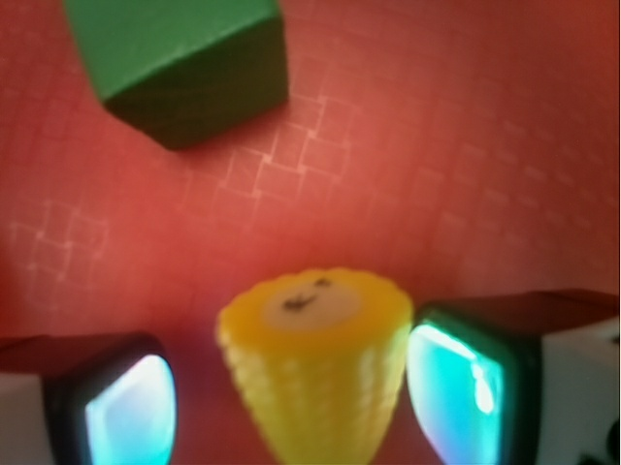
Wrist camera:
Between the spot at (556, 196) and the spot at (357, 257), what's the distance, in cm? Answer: 6.7 centimeters
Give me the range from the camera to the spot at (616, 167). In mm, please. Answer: 95 millimeters
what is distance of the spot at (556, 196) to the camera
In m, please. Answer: 0.095 meters
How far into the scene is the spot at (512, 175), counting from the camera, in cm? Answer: 9.5 centimeters
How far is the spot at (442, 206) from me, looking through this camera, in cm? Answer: 9.6 centimeters
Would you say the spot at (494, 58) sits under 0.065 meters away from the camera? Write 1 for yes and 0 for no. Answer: 0
